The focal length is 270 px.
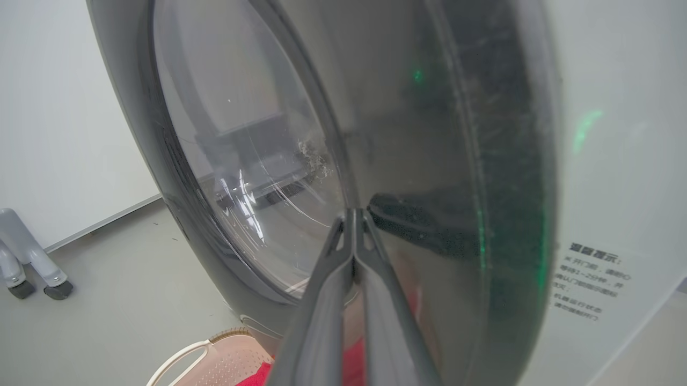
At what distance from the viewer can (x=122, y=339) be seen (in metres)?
0.587

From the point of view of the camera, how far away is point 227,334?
422mm

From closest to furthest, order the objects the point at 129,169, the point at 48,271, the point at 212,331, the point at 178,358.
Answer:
the point at 178,358
the point at 212,331
the point at 48,271
the point at 129,169

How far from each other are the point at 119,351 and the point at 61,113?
74.2cm

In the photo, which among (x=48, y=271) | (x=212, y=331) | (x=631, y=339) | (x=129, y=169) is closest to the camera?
(x=631, y=339)

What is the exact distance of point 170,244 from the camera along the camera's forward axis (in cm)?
89.3

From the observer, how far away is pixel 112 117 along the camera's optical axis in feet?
2.834

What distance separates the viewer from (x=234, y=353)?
43.3cm

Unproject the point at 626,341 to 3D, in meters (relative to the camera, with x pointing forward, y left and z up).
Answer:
(0.141, -0.162, -0.073)

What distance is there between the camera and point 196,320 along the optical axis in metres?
0.615

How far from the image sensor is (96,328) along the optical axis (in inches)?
24.24

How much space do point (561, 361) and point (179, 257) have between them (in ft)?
3.063

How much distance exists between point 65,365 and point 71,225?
0.557 meters

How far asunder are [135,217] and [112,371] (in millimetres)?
753

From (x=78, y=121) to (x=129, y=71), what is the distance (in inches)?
32.09

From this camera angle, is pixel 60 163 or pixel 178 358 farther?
pixel 60 163

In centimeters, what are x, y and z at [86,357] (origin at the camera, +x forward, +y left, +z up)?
(54.9, 56.2, -31.7)

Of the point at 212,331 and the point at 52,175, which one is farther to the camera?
the point at 52,175

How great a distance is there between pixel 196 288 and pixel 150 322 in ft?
0.409

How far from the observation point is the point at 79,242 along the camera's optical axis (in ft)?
3.151

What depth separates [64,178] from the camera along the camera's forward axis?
816 millimetres

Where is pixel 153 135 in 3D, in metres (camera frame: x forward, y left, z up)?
(0.306, 0.224, 0.093)

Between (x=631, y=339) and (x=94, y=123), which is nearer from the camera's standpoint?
(x=631, y=339)
